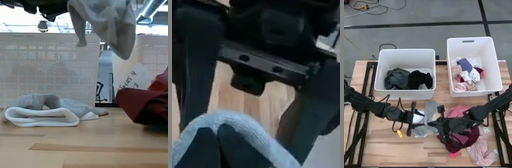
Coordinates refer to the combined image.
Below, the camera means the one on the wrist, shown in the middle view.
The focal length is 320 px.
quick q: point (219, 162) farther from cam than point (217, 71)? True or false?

false

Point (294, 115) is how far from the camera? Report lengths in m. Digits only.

0.175

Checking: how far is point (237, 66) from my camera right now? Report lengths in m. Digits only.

0.202

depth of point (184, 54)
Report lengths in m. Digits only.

0.163

